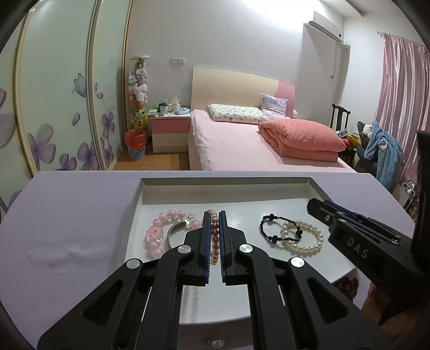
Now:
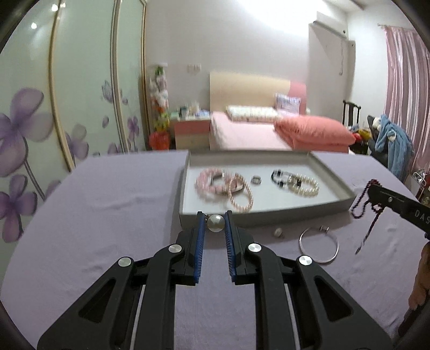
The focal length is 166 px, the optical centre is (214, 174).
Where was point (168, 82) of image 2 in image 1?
[148, 76]
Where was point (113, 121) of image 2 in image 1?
[85, 117]
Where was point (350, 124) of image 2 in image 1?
[338, 129]
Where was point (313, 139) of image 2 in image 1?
[302, 145]
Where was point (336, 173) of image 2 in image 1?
[340, 204]
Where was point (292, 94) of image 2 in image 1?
[280, 94]
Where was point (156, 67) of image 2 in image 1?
[136, 60]
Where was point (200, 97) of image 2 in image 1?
[182, 93]
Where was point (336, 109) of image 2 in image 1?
[324, 112]
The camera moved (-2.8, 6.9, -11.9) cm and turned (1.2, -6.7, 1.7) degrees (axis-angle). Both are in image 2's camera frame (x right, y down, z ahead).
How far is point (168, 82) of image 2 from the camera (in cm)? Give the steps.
Same point in image 1: (148, 76)
Lens distortion: too large to triangulate
Depth ~ 188.4 cm
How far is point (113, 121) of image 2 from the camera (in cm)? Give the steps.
Same point in image 1: (85, 117)
Lens distortion: too large to triangulate
Depth ~ 119.7 cm
